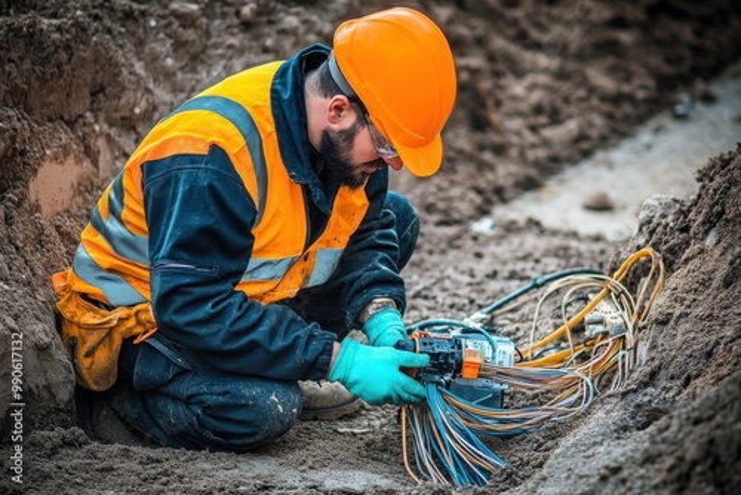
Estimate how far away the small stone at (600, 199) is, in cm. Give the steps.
Opposite edges: (582, 206), (614, 204)
Real span: about 21.7 cm
Span in the image = sqrt((614 - 582)^2 + (206 - 204)^2) = 32 px
Focal length: about 990 px
Distance = focal length * real span / span in the image = 990 * 21.7 / 32 = 671.3 cm
